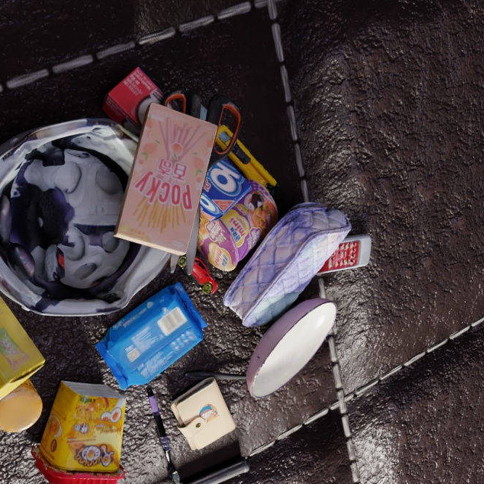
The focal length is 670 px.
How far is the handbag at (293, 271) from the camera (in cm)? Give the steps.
Edge pixels: (338, 210), (243, 325)
Real size ~ 21.6 cm
Size in pixels = sqrt((338 - 243)**2 + (325 - 210)**2) = 149 px
Distance from the camera = focal length * real size / size in pixels = 670 * 21.6 / 149 = 97.1 cm
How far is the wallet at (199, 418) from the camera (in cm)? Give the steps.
Edge pixels: (190, 388), (213, 442)
Real size ~ 9.3 cm
Size in pixels = sqrt((213 - 190)**2 + (442 - 388)**2) = 59 px
Distance from the camera = focal length * real size / size in pixels = 670 * 9.3 / 59 = 105.6 cm
